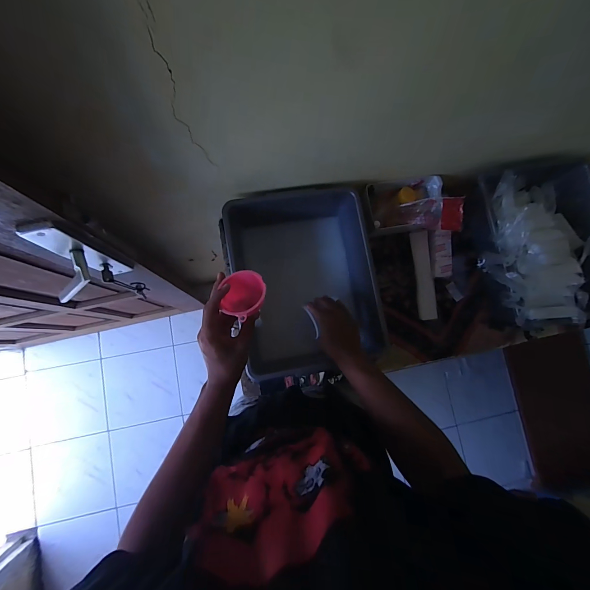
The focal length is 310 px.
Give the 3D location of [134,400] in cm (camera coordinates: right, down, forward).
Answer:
(-68.2, 44.7, 130.9)

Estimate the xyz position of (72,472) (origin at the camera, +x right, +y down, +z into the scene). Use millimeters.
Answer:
(-893, 715, 1243)

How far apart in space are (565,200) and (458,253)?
0.285 m

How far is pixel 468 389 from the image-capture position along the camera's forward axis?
1.419m

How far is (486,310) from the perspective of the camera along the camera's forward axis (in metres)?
0.763

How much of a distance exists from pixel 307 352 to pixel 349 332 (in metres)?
0.128

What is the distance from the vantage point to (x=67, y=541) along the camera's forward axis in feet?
3.888

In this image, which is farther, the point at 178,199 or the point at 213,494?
the point at 178,199

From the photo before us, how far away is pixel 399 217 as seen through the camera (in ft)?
2.435

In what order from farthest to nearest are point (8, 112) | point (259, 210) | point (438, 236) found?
1. point (438, 236)
2. point (259, 210)
3. point (8, 112)

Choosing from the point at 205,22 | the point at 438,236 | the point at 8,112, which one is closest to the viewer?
the point at 8,112

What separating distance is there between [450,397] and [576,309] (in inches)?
34.68

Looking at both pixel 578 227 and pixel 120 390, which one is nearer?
pixel 578 227

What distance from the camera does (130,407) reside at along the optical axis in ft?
4.279

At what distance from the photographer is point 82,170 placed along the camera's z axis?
17.74 inches

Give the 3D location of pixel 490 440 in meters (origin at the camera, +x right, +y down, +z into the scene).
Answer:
(0.895, 0.668, 1.393)

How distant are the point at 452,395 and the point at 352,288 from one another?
1.014 metres

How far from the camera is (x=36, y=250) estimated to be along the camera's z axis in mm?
476

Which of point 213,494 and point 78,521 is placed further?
point 78,521

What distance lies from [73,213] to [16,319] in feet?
2.092

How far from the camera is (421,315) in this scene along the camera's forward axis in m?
0.769

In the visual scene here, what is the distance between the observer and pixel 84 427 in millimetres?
1278

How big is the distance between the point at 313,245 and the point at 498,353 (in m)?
1.149
